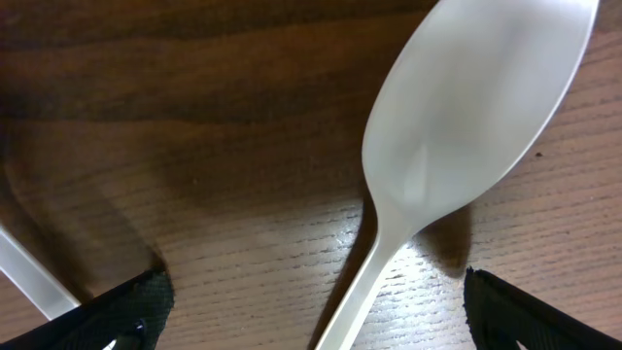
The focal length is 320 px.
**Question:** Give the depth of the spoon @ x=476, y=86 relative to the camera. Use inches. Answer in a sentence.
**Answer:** The camera sees the spoon at a depth of 2.8 inches.

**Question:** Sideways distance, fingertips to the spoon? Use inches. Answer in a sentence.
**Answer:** Laterally, the spoon lies away from the gripper tips by 1.5 inches right.

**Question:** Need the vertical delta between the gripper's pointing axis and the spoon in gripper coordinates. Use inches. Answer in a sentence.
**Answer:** According to the wrist camera, the spoon sits relative to the claw's center line at 2.3 inches up.

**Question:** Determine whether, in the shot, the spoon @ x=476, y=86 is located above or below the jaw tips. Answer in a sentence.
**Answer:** In the shot, the spoon @ x=476, y=86 is above the jaw tips.

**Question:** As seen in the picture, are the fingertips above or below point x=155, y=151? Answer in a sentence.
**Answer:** The fingertips appear below point x=155, y=151 in the picture.

